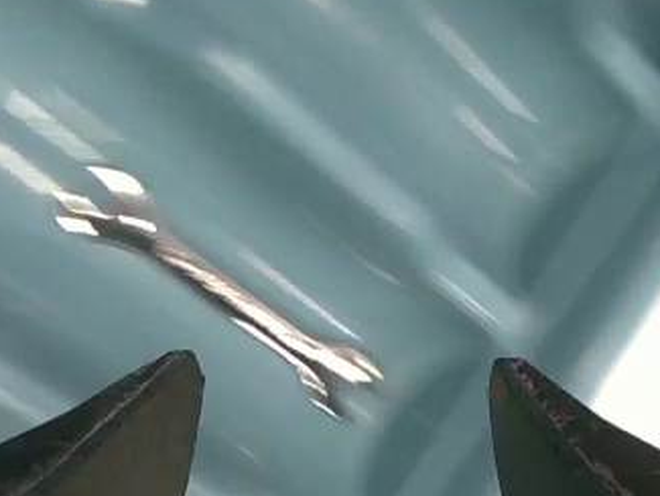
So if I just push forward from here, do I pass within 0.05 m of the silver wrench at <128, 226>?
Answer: no
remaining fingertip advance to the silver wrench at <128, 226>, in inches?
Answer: 5 in
